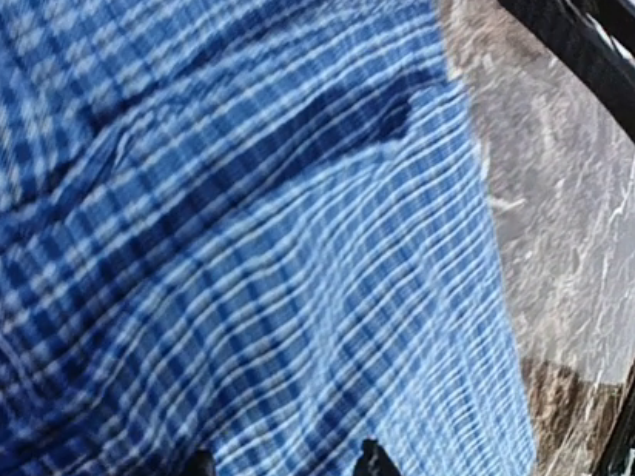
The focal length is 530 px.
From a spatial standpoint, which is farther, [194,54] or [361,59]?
[361,59]

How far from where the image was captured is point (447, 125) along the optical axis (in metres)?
0.139

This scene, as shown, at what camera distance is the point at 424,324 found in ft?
0.471

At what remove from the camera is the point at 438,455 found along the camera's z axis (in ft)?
0.525

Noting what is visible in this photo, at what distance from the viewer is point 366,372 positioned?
131mm

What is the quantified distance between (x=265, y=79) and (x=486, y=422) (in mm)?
143

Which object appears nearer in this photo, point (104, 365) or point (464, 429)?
point (104, 365)

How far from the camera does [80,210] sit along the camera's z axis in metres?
0.084

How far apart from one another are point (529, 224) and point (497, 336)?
94 millimetres

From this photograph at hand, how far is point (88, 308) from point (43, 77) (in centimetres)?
4.0

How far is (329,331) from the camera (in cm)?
12.3

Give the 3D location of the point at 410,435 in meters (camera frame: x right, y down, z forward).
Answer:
(0.028, 0.058, 0.147)

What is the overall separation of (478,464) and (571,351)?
0.552ft

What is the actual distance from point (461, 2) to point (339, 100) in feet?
0.370

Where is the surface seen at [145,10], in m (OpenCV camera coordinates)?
(-0.033, -0.044, 0.091)

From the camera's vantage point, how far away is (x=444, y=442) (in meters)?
0.164

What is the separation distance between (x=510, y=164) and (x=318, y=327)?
153 mm

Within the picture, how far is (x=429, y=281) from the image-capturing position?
0.146 metres

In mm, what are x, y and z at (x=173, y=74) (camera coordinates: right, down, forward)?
(-28, -31, 96)

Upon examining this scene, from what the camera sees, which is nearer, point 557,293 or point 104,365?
point 104,365

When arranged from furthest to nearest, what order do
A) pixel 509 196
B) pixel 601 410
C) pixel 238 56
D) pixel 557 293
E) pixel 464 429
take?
pixel 601 410, pixel 557 293, pixel 509 196, pixel 464 429, pixel 238 56

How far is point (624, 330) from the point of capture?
43.2cm

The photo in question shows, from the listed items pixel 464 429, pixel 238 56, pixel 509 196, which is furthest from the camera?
pixel 509 196
